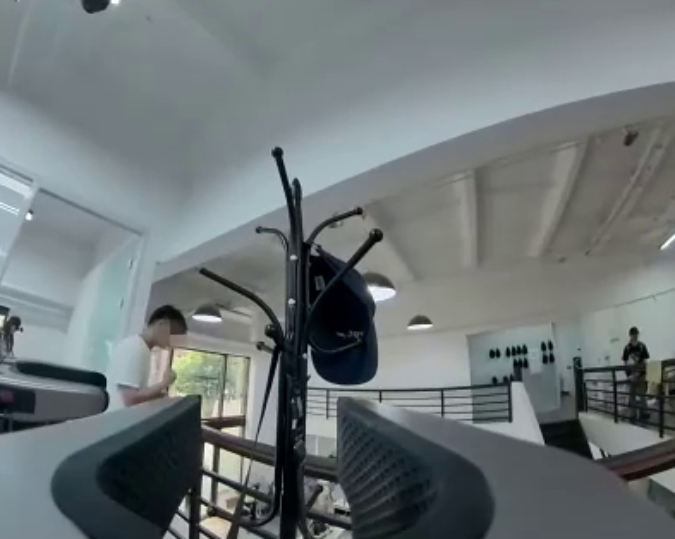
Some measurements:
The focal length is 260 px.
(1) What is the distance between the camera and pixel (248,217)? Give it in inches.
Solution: 56.3 in
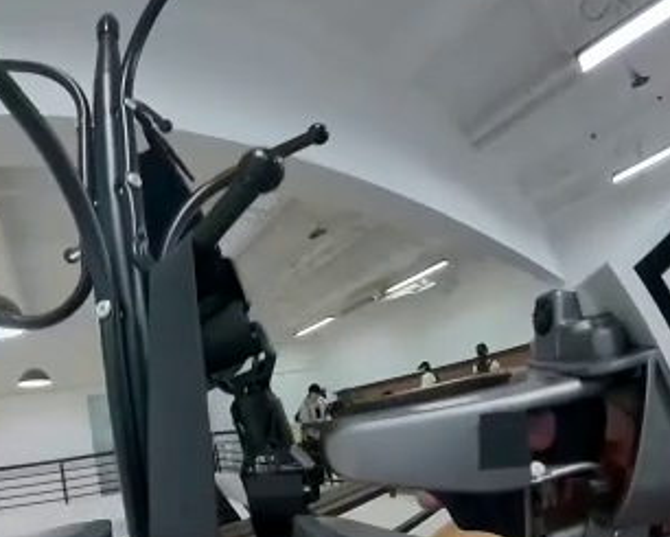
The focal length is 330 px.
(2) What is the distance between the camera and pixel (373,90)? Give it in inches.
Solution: 93.5 in
